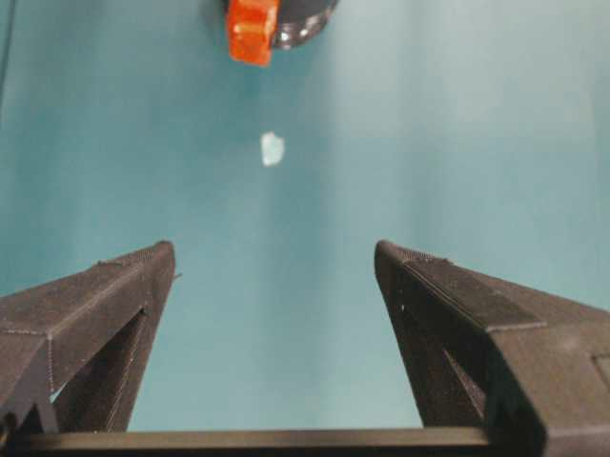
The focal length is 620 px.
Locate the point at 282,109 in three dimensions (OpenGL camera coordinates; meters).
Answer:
(-0.014, 0.063, -0.339)

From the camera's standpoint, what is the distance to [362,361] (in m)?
0.311

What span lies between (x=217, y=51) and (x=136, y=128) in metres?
0.063

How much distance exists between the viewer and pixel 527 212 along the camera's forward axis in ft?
1.112

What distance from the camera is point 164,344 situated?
312 millimetres

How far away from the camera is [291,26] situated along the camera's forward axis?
32.2 centimetres

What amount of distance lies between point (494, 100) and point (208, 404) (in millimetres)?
229

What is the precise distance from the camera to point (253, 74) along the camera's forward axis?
0.343 m

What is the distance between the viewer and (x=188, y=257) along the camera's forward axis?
0.318 metres

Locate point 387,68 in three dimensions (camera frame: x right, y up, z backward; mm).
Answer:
(46, 89, -352)

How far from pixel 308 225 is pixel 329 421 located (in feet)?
0.331

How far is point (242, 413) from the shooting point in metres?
0.300

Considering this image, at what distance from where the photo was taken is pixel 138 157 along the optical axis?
325 mm

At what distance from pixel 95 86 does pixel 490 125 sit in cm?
22.0

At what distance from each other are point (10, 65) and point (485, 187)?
26.7 cm

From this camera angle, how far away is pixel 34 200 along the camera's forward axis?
1.031 feet

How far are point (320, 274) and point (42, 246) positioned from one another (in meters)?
0.141

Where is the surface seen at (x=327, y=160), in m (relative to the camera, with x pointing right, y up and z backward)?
(0.011, 0.034, -0.335)
